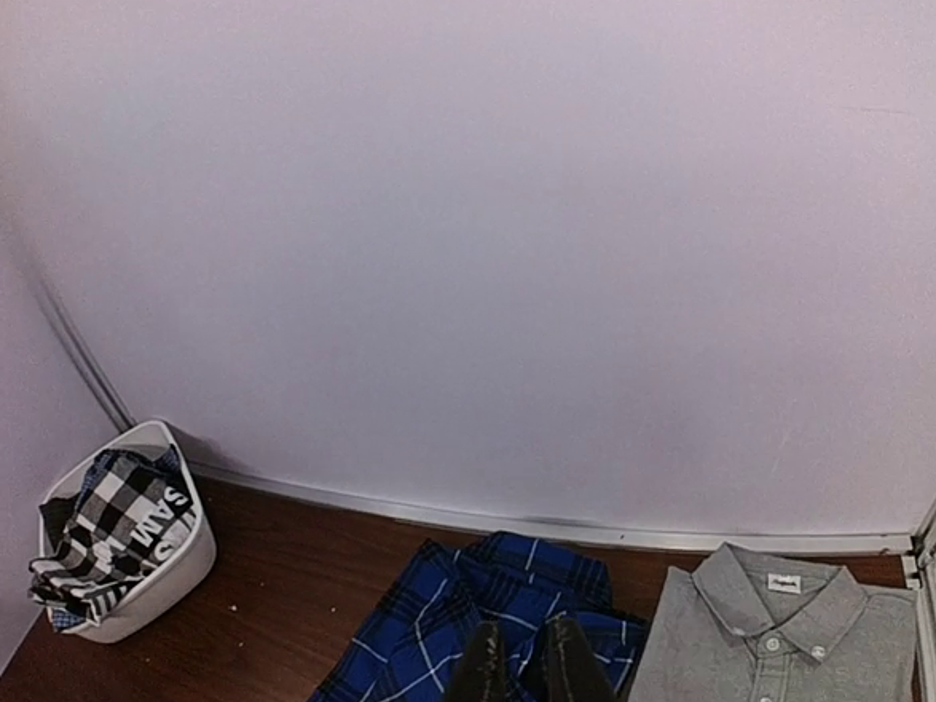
In this photo, with respect to the grey shirt @ 770,650, does the plaid cloth @ 515,581 appear left or right?
[A] right
[B] left
B
do the fingertips overshoot the grey shirt @ 770,650 when the gripper goes 100 millimeters forward?
[A] Yes
[B] No
B
